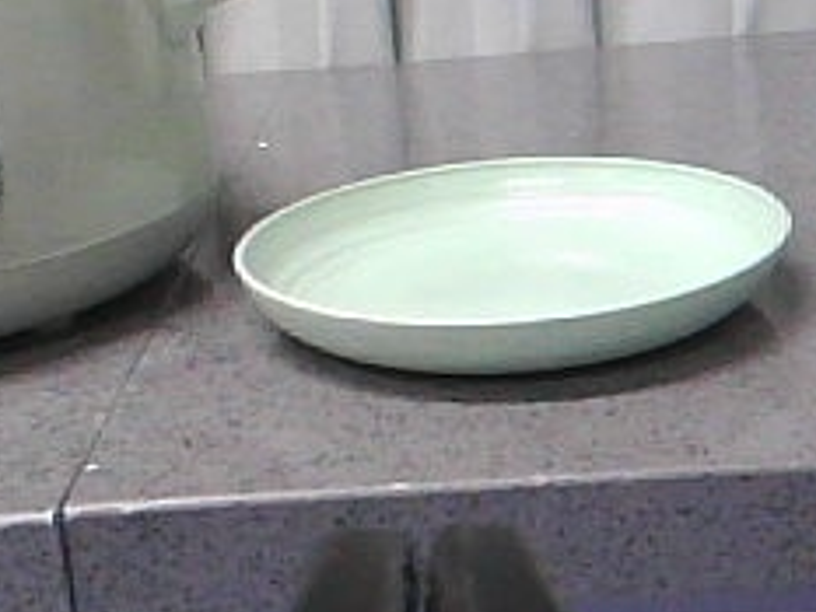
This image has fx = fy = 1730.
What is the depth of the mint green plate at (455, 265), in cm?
60.7
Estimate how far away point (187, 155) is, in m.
0.66
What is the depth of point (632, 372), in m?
0.56
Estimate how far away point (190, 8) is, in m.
0.65
